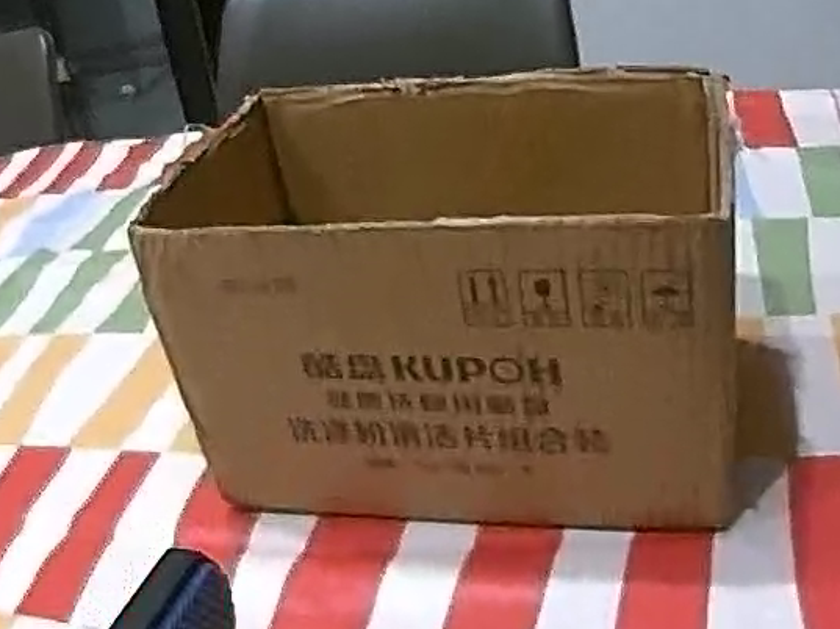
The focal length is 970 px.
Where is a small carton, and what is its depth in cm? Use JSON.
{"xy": [457, 301], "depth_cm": 33.9}
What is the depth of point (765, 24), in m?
1.509
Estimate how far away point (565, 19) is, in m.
0.898
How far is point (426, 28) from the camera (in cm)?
91.0
